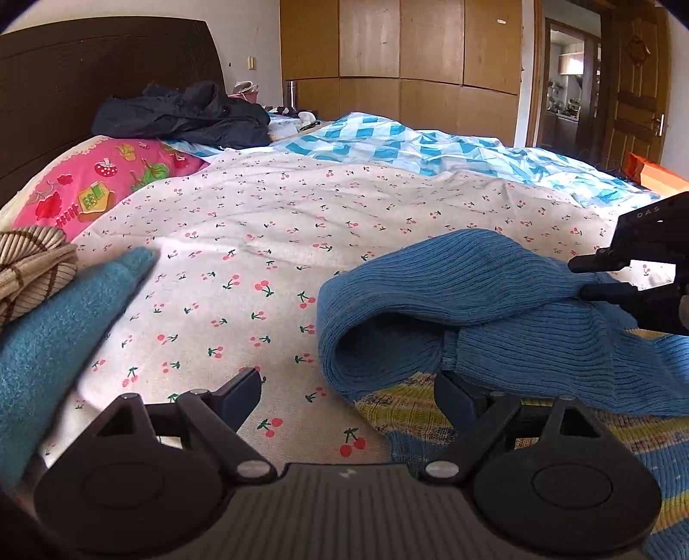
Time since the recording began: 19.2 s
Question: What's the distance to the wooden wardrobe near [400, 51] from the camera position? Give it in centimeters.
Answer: 161.4

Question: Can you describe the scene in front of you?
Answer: I'm looking across a bed covered with a pale cherry-print sheet, with a blue ribbed knit garment lying close to my black gripper. Other clothes and fabrics are spread around the bed, including a blue and white checked cover. Behind it are wooden cabinet panels and an open door.

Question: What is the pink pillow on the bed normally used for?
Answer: Resting the head

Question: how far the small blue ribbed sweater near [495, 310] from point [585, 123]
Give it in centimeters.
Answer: 429.2

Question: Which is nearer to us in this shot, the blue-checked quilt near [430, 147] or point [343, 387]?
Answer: point [343, 387]

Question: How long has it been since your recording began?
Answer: It has been 19.2 s since the recording began.

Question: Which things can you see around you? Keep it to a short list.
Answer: Bed, pillow, knit clothes, checked cover, wooden cabinet, door

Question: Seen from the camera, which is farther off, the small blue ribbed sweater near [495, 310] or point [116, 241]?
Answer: point [116, 241]

